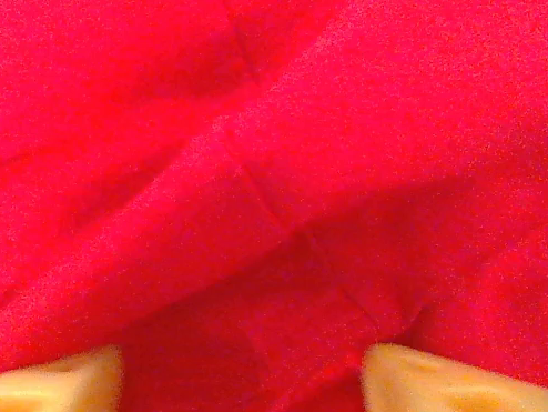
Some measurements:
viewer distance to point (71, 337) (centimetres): 8.0
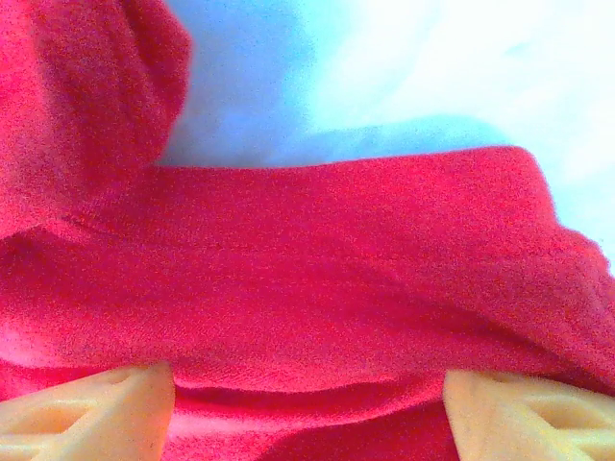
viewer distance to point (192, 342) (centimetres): 8.7
